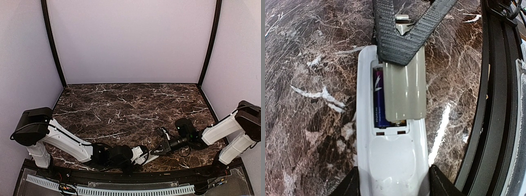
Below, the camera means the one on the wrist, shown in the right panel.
distance camera the black rail at pixel x=497, y=102
A) 2.8 cm
B) 5.7 cm
C) 11.6 cm
D) 23.9 cm
C
How far does the camera sit from the purple battery at pixel x=379, y=102?
A) 9.6 cm
B) 18.6 cm
A
So how far is the flat grey cover at pixel x=403, y=92 from the white remote control at pixel x=393, y=163?
A) 9.2 cm
B) 4.4 cm
B
